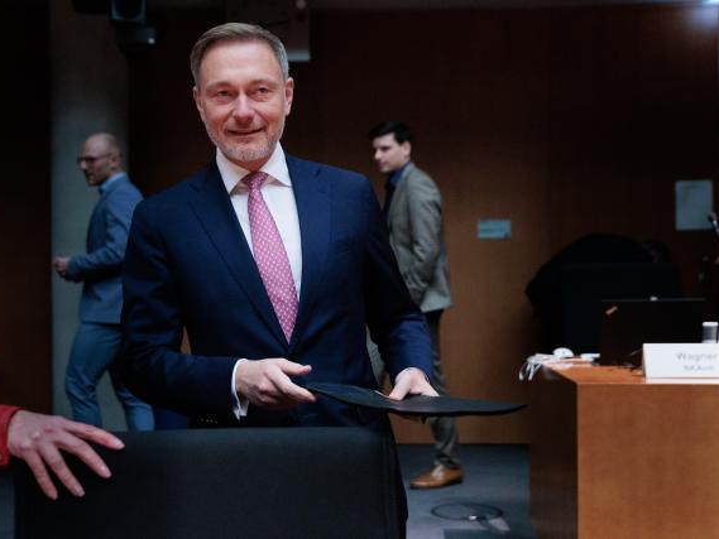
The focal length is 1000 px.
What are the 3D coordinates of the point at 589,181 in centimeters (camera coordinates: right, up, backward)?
(143, 55, -625)

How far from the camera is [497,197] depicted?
6271 mm

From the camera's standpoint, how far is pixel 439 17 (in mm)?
6256

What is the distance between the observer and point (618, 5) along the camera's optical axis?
6.17 m

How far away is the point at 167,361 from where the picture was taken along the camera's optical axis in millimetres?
1488

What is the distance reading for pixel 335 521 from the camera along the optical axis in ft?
3.51

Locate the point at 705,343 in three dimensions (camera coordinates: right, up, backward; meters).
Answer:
(1.02, -0.22, -2.98)

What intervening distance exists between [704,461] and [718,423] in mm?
117

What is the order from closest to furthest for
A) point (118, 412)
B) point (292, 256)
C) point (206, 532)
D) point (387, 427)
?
point (206, 532) → point (387, 427) → point (292, 256) → point (118, 412)

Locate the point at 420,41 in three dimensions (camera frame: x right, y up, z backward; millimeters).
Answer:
(379, 1429, -6266)

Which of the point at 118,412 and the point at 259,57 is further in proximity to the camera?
the point at 118,412

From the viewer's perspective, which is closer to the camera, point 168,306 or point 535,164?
point 168,306

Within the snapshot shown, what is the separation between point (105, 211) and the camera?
442 cm

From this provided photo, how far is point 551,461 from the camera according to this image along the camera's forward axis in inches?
135

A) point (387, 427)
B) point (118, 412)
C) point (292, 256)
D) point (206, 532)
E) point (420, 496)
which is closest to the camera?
point (206, 532)

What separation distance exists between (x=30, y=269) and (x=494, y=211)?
2944mm

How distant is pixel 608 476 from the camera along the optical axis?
2.92m

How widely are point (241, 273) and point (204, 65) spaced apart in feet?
1.05

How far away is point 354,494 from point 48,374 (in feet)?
18.5

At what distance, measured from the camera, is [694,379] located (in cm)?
292

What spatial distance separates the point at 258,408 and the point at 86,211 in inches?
172

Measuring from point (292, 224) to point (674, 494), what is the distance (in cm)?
179
